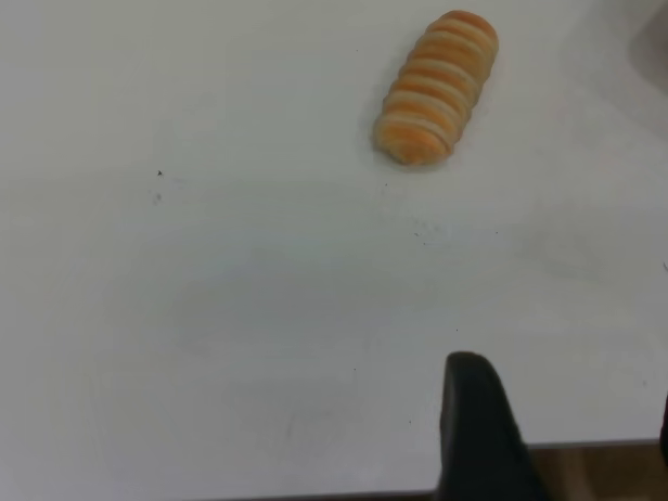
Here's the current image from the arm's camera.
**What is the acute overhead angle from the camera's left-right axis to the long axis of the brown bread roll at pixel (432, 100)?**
About 65°

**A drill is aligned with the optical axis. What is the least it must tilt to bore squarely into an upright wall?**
About 63°

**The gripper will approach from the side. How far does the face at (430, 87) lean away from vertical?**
About 81°

